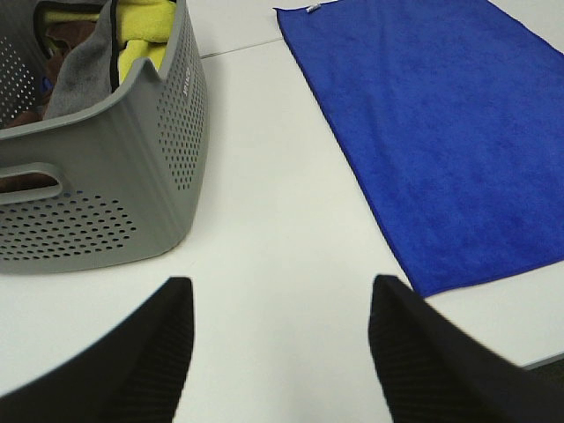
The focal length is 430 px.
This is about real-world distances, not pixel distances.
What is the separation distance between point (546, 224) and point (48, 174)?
0.440m

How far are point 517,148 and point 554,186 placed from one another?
0.197 ft

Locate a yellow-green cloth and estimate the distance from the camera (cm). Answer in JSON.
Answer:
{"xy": [145, 30], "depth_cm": 48.5}

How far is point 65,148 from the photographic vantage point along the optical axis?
32.0 cm

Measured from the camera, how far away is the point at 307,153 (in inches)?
20.76

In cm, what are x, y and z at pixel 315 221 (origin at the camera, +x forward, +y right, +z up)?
(45.9, 3.8, -3.1)

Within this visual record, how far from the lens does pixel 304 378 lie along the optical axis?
1.174 feet

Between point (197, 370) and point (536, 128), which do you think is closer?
point (197, 370)

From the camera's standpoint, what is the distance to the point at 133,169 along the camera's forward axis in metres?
0.359

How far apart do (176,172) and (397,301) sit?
1.162ft

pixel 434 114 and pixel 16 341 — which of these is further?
pixel 434 114

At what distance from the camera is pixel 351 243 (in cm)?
43.5

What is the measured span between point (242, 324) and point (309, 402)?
8.9 cm

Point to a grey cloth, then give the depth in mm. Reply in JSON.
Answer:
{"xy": [78, 75], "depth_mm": 478}

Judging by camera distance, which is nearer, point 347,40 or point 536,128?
point 536,128

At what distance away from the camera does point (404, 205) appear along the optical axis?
1.486ft

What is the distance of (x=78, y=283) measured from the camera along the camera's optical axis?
0.450m

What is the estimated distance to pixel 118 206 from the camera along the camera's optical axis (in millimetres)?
382

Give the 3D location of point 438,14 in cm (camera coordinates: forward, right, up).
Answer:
(68.3, 24.6, 27.7)
